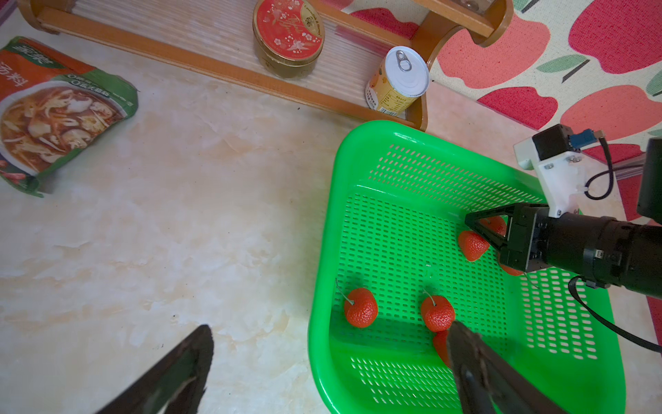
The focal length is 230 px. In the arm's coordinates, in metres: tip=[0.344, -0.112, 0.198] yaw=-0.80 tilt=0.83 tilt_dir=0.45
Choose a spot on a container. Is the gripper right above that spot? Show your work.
Container: pixel (288, 28)
Going straight down, the gripper lands at: (275, 302)
Gap right in the image ≈ -0.008 m (as if seen from straight overhead; perspective puts the point's pixel right of the landing spot)
Gap up in the image ≈ 0.326 m
Image right, in the arm's axes = (cos(yaw), sin(yaw)) = (cos(-0.80), sin(-0.80)) = (0.697, -0.717)
Image up, in the arm's axes = (-sin(yaw), cos(yaw)) = (0.717, 0.697)
Move = gap right × image right + gap up × image up = -0.008 × (0.697, -0.717) + 0.326 × (0.717, 0.697) = (0.228, 0.233) m
New position = tip + move = (0.344, -0.112) + (0.228, 0.233) = (0.572, 0.121) m
Length of the move = √(0.228² + 0.233²) = 0.326 m
Lined up (within 0.02 m)? 0.326 ≥ 0.02, so no
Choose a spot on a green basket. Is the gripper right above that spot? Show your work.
Green basket: pixel (408, 184)
Going straight down, the gripper lands at: (275, 302)
Gap right in the image ≈ 0.169 m
Gap up in the image ≈ 0.140 m
Image right, in the arm's axes = (cos(yaw), sin(yaw)) = (cos(-0.80), sin(-0.80)) = (0.697, -0.717)
Image up, in the arm's axes = (-sin(yaw), cos(yaw)) = (0.717, 0.697)
Move = gap right × image right + gap up × image up = 0.169 × (0.697, -0.717) + 0.140 × (0.717, 0.697) = (0.218, -0.024) m
New position = tip + move = (0.344, -0.112) + (0.218, -0.024) = (0.562, -0.136) m
Length of the move = √(0.218² + (-0.024)²) = 0.219 m
Lined up (within 0.02 m)? 0.219 ≥ 0.02, so no
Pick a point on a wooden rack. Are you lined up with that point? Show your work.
Wooden rack: pixel (88, 15)
Going straight down, the gripper lands at: (275, 302)
Gap right in the image ≈ -0.244 m
Gap up in the image ≈ 0.313 m
Image right, in the arm's axes = (cos(yaw), sin(yaw)) = (cos(-0.80), sin(-0.80)) = (0.697, -0.717)
Image up, in the arm's axes = (-sin(yaw), cos(yaw)) = (0.717, 0.697)
Move = gap right × image right + gap up × image up = -0.244 × (0.697, -0.717) + 0.313 × (0.717, 0.697) = (0.054, 0.393) m
New position = tip + move = (0.344, -0.112) + (0.054, 0.393) = (0.398, 0.281) m
Length of the move = √(0.054² + 0.393²) = 0.397 m
Lined up (within 0.02 m)? 0.397 ≥ 0.02, so no
